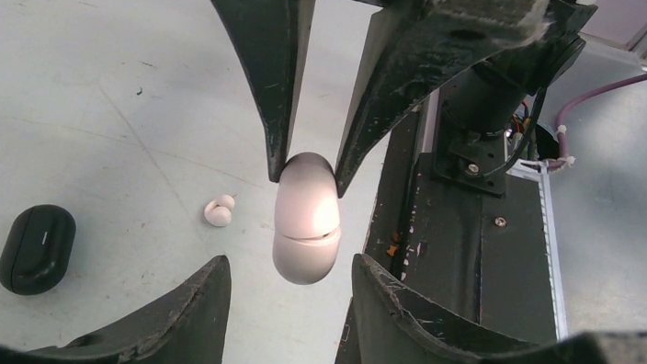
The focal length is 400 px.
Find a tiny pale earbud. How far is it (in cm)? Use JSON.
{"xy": [219, 208], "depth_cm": 30.7}
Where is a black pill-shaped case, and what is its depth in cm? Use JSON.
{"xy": [38, 247], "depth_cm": 25.7}
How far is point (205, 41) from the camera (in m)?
0.46
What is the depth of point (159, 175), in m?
0.33
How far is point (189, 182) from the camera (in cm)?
33.4
